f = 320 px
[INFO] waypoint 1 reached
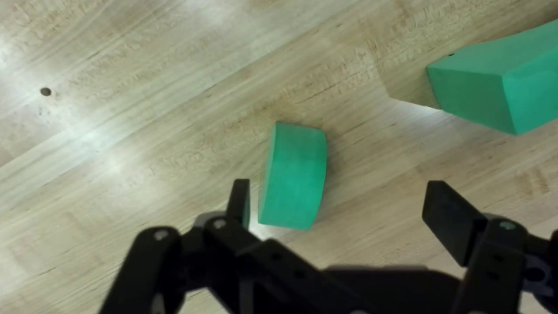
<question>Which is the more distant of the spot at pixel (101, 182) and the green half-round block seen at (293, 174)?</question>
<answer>the spot at pixel (101, 182)</answer>
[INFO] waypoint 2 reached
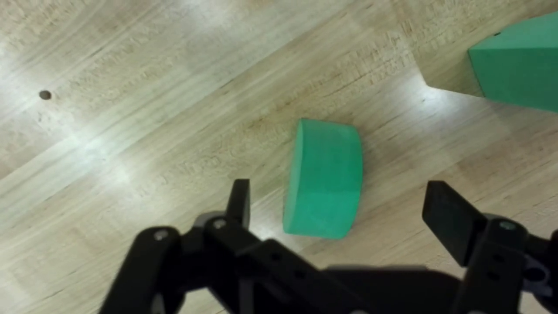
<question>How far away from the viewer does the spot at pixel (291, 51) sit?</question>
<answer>22.0cm or so.</answer>
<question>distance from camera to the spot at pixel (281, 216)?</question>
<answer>Around 24.7cm.</answer>
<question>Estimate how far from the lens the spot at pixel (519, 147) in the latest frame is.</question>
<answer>Looks like 22.6cm.</answer>
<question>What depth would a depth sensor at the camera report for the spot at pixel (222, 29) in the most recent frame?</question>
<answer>Maybe 21.4cm.</answer>
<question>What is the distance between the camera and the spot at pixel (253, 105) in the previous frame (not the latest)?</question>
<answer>The spot at pixel (253, 105) in the previous frame (not the latest) sits about 25.5cm away.</answer>
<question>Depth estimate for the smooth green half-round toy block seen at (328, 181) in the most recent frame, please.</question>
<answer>That's 18.4cm.</answer>
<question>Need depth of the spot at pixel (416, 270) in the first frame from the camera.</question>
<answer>Close to 9.5cm.</answer>
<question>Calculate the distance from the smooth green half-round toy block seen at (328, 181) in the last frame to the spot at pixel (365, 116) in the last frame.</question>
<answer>I get 6.9cm.</answer>
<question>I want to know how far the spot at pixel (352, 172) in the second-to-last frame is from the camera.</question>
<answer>The camera is 25.8cm from the spot at pixel (352, 172) in the second-to-last frame.</answer>
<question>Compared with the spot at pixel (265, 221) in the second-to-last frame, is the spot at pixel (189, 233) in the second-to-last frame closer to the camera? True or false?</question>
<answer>true</answer>
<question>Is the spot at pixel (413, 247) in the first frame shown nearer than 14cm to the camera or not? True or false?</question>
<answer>false</answer>
